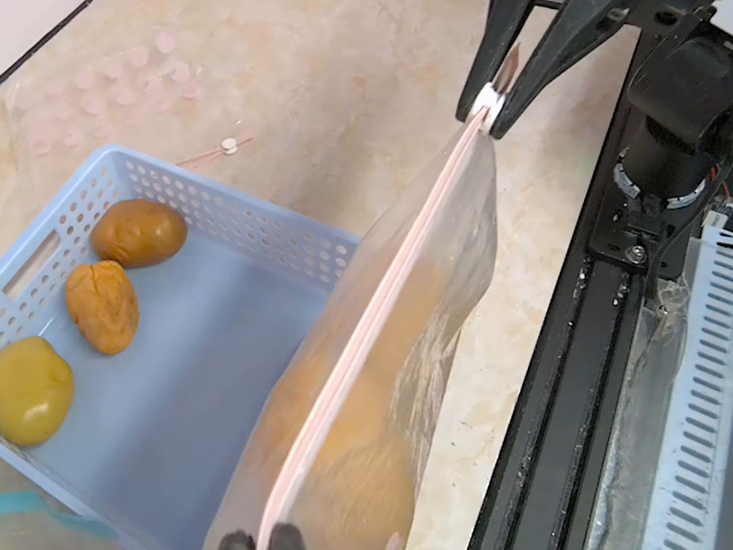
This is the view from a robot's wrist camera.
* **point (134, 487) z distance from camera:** 15.6 inches
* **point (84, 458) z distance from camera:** 15.8 inches
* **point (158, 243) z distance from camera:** 18.4 inches
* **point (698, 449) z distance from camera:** 17.7 inches
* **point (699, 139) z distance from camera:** 18.6 inches
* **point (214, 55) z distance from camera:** 26.5 inches
